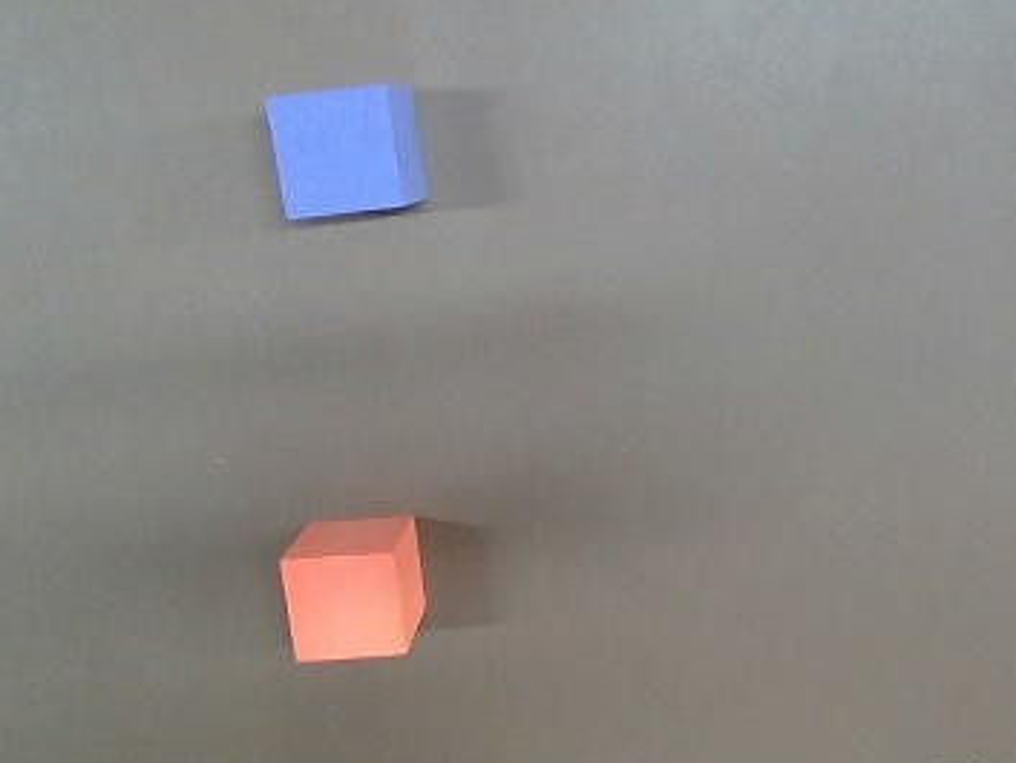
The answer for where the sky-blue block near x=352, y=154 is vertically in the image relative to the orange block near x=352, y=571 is up.
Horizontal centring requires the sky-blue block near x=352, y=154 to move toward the right.
